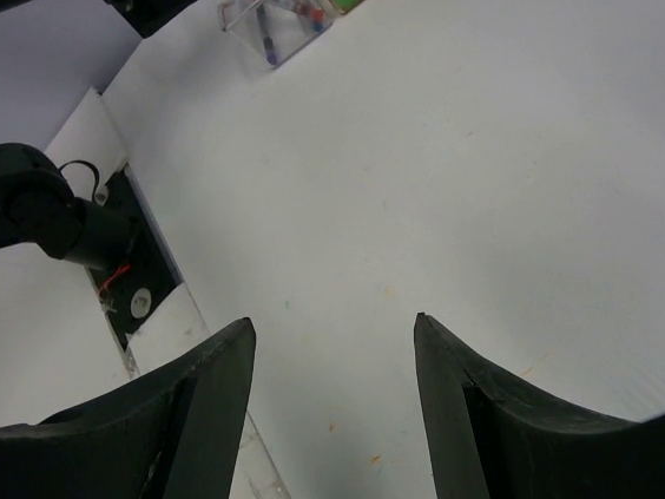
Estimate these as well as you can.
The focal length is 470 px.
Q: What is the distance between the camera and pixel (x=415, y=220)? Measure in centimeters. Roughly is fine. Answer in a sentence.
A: The distance between the lens and pixel (x=415, y=220) is 32 centimeters.
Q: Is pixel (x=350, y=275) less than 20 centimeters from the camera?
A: No
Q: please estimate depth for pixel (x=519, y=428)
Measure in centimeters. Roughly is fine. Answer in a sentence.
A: The camera is separated from pixel (x=519, y=428) by 6 centimeters.
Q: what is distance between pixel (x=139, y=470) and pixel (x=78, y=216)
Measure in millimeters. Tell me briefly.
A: Straight-line distance, pixel (x=139, y=470) to pixel (x=78, y=216): 412 millimeters.
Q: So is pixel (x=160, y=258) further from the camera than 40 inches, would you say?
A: No
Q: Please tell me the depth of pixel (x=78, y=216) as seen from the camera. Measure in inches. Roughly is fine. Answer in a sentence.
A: Measured from the camera, pixel (x=78, y=216) is 17 inches away.
